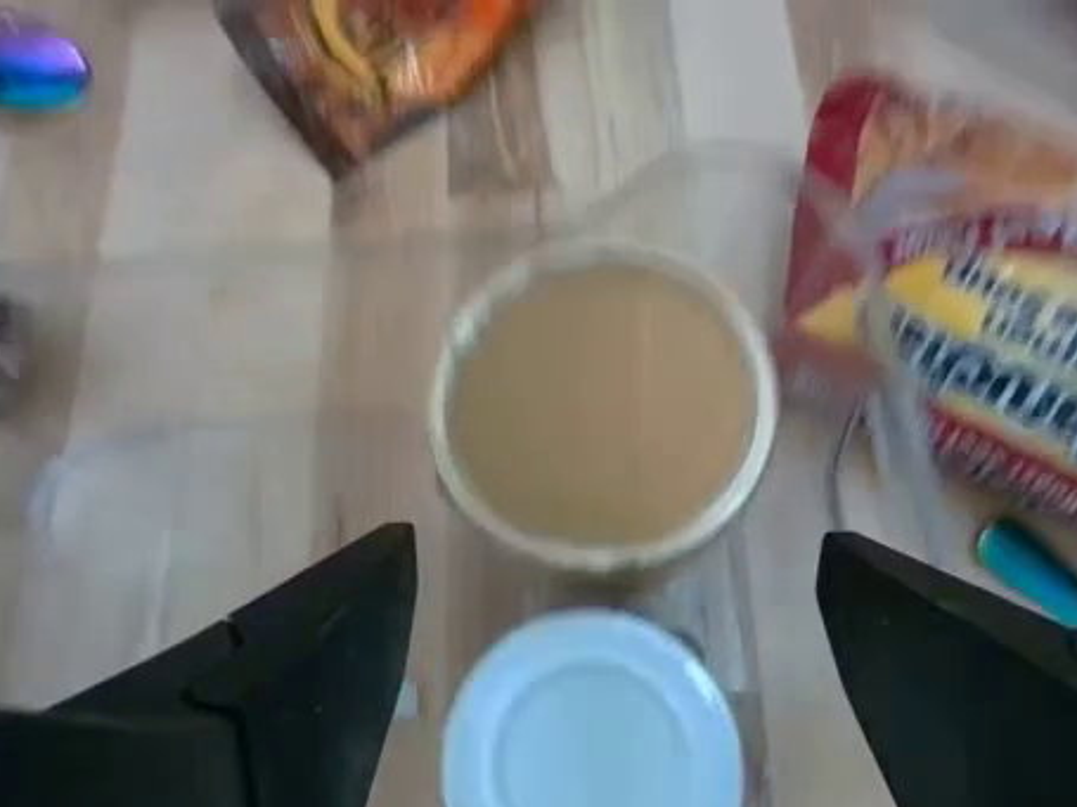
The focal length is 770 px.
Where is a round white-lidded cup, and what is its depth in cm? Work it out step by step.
Pixel: (592, 734)
Edge pixels: (443, 730), (737, 730)
Apparent span = 737 − 443 = 294 px
Real span ≈ 4.5 cm
Distance from the camera = focal length × real span ÷ apparent span = 770 × 4.5 ÷ 294 = 11.8 cm
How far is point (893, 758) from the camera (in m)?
0.087
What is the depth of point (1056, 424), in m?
0.199
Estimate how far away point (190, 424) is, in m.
0.260
